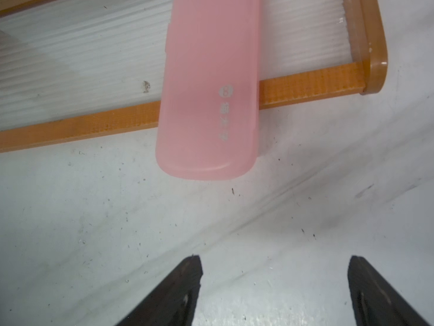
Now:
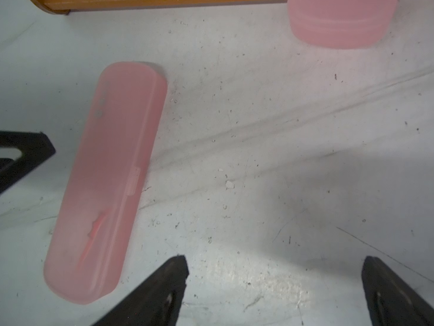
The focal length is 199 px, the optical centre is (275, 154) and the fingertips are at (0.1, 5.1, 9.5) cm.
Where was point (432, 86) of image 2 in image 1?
[318, 188]
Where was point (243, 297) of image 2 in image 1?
out of view
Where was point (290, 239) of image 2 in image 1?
out of view
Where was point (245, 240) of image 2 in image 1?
out of view
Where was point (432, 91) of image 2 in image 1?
[319, 193]
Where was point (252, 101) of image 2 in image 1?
[159, 230]
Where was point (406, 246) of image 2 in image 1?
out of view
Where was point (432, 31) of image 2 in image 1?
[309, 132]
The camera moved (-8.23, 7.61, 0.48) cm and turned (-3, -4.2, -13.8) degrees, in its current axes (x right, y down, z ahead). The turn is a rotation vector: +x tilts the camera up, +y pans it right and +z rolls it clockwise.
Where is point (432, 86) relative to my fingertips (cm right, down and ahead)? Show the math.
In image 1: (318, 188)
Lens distortion: small
Without the rotation = (318, 188) rotated by (3, 4.2, 13.8) degrees = (325, 189)
Parallax in x = 325 − 432 = -107 px
Pixels from centre = 325 − 275 = 50 px
Depth = (focal length × move right − pixels from centre × move ahead) ÷ parallax = (199 × (-8.23) − 50 × 0.48) ÷ (-107) = (-1637.77 − 24) ÷ (-107) = -1661.77 ÷ (-107) = 15.5 cm
Right of the camera ≈ 12.2 cm
Down from the camera ≈ -4.9 cm
From the fingertips = (right, down, depth) − fingertips = (12.2, -4.9, 15.5) − (0.1, 5.1, 9.5) = (12.1, -10.0, 6.0) cm
Between the fingers? no
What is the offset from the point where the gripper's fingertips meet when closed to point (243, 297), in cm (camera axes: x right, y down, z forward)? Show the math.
In image 1: out of view, so can't triangulate
Estimated depth ≈ 16.1 cm
Right of the camera ≈ -2.6 cm
Down from the camera ≈ 10.8 cm
From the fingertips = (right, down, depth) − fingertips = (-2.6, 10.8, 16.1) − (0.1, 5.1, 9.5) = (-2.7, 5.7, 6.6) cm
Between the fingers? no
